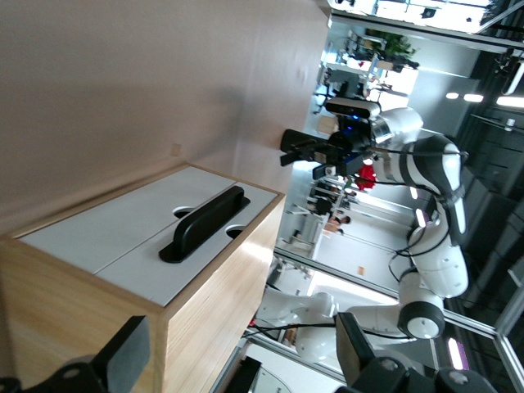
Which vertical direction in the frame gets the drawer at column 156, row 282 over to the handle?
up
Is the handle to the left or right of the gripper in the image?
left
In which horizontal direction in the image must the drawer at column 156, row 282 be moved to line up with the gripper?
right
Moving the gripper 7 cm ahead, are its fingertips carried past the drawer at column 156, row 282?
no
